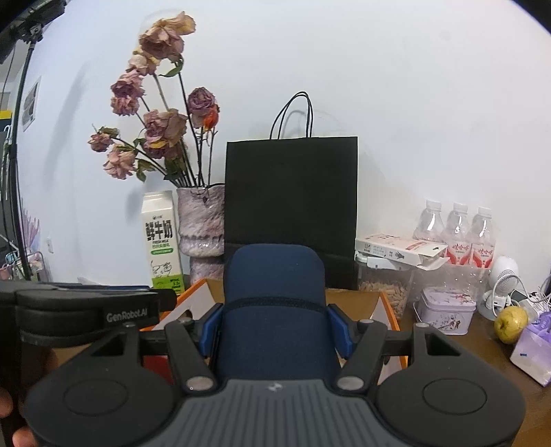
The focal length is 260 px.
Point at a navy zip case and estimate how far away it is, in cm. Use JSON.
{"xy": [274, 309], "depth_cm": 12.3}
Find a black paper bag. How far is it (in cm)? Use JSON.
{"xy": [291, 206], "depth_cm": 44.3}
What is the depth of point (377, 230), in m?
0.510
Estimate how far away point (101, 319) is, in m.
0.086
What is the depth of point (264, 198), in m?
0.458
